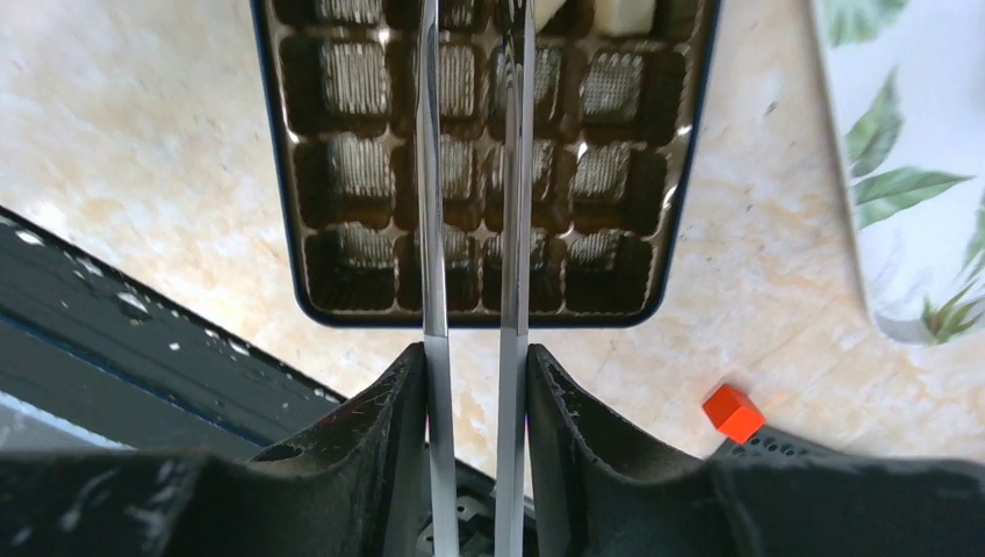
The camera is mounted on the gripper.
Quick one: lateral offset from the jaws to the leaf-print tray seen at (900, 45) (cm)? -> 21.4 centimeters to the right
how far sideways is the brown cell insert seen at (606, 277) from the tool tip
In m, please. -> 0.064 meters to the right
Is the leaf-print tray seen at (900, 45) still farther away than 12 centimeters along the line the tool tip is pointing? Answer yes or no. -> yes
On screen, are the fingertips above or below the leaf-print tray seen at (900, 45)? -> below
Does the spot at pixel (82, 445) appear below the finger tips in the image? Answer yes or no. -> yes
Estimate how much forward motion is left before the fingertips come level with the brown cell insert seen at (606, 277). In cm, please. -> 9.1 centimeters
